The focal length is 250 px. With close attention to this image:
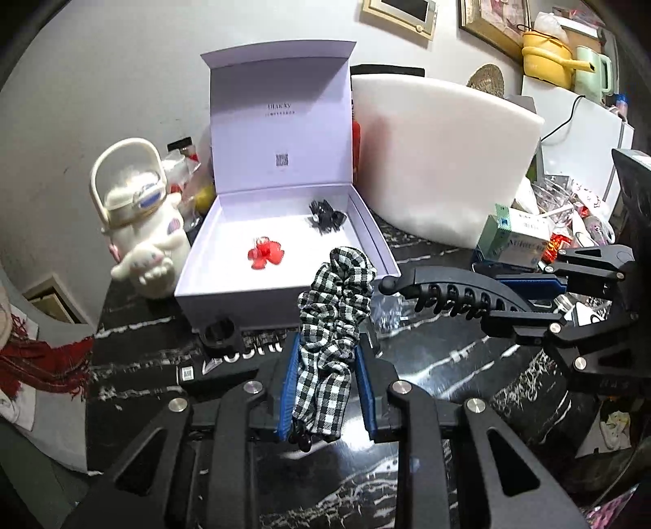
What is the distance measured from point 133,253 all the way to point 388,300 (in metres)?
0.262

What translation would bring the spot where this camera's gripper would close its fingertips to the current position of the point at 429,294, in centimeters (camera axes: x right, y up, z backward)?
(5.9, 2.4, -0.2)

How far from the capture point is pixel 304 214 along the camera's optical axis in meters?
0.415

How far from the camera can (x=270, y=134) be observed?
1.098ft

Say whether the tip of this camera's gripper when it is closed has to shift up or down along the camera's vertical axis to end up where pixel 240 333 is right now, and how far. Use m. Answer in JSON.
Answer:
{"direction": "down", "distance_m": 0.021}

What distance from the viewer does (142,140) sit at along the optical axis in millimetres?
195

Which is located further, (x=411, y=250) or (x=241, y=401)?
(x=411, y=250)

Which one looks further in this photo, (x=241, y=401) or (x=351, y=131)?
(x=351, y=131)

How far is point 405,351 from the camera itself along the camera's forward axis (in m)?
0.236

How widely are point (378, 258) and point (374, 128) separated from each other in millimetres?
232

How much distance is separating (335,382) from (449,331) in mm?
204

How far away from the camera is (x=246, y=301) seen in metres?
0.226

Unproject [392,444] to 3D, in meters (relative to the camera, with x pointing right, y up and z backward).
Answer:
(0.057, -0.141, -0.167)

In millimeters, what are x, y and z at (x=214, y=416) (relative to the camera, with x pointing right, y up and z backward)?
(-37, -48, -69)

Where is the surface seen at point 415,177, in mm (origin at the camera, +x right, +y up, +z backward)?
(137, 147, -338)

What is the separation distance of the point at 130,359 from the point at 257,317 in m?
0.169

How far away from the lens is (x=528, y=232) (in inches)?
10.93

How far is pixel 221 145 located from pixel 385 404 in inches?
15.75

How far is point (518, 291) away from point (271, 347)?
0.672 ft

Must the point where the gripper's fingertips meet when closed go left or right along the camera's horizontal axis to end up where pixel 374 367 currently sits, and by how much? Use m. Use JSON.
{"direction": "right", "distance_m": 0.020}

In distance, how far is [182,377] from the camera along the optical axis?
0.181 meters

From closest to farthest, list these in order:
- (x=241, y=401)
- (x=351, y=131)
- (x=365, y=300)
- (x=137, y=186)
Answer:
(x=241, y=401)
(x=365, y=300)
(x=137, y=186)
(x=351, y=131)

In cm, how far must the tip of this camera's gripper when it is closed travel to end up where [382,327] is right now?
12.4

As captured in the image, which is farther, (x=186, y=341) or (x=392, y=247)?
(x=392, y=247)

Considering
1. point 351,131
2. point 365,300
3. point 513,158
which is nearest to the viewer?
point 365,300

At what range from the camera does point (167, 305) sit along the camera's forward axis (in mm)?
274

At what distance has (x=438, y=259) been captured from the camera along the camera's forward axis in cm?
34.4
